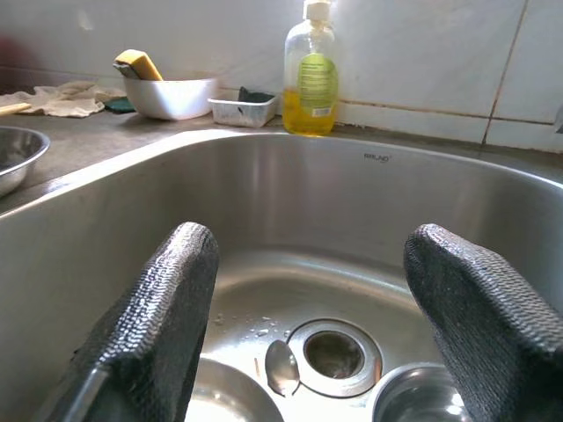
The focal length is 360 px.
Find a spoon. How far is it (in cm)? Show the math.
Pixel: (281, 367)
Edges: (276, 340), (286, 395)
Size in pixels = √((286 − 276)² + (395 − 340)²) = 56 px
Real size ≈ 6.3 cm
Depth = focal length × real size / size in pixels = 360 × 6.3 / 56 = 40.5 cm
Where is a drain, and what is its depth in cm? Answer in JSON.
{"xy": [334, 355], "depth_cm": 40.5}
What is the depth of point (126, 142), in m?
0.403
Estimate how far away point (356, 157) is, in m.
0.444
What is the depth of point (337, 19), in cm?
44.8
